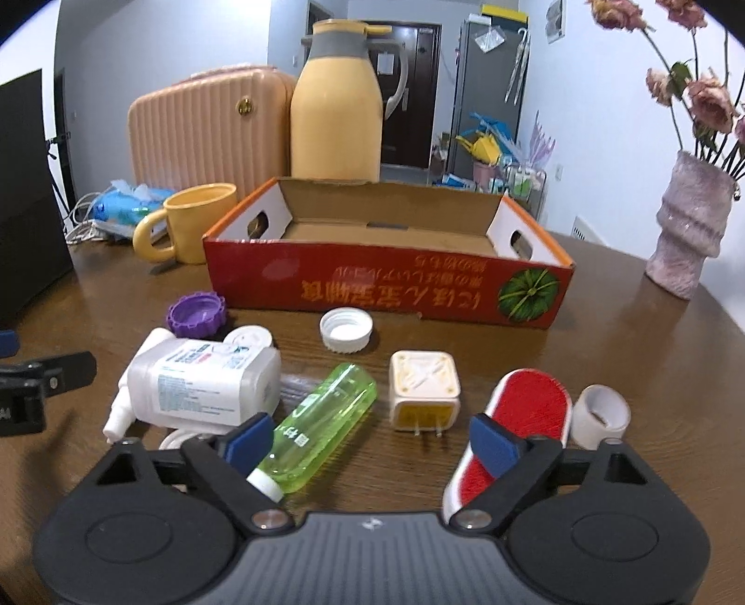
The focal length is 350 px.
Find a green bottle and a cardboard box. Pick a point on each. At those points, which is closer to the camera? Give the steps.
Green bottle: at (327, 414), depth ≈ 19.1 cm
Cardboard box: at (436, 252), depth ≈ 26.6 cm
Comparison: 19.1 < 26.6
Closer: green bottle
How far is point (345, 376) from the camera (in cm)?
21.2
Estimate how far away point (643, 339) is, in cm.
31.7
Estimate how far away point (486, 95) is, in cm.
225.1
